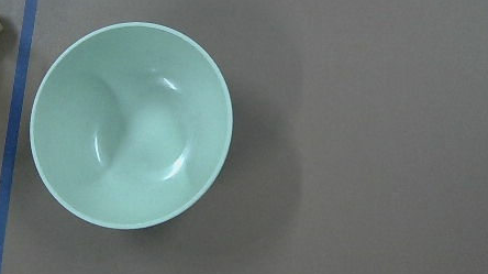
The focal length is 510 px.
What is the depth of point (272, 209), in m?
0.364
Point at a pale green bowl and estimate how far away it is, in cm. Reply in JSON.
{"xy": [130, 128], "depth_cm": 38.2}
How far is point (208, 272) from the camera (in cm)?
36.2
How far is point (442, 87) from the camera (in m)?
0.363
